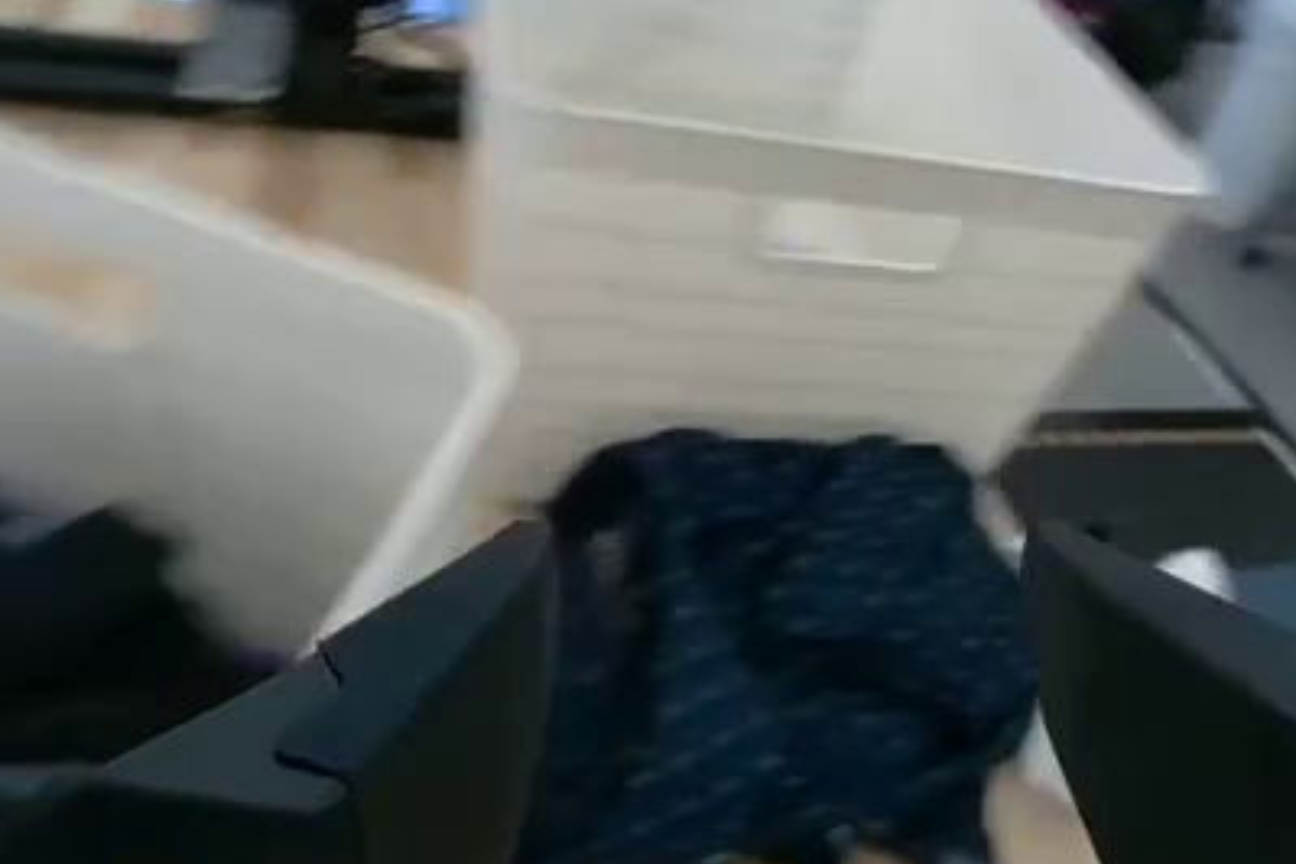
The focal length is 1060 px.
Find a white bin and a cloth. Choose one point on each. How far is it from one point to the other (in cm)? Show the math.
White bin: pixel (829, 177), depth ≈ 40.4 cm
Cloth: pixel (794, 683), depth ≈ 40.7 cm
Gap in the image plane ≈ 19.6 cm
Depth gap = 40.7 - 40.4 = 0.3 cm
Total distance = sqrt(gap in the image plane^2 + depth gap^2) = sqrt(19.6^2 + 0.3^2) = 19.6 cm
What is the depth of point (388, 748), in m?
0.062
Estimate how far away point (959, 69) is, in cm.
64.0
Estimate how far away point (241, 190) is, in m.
0.629
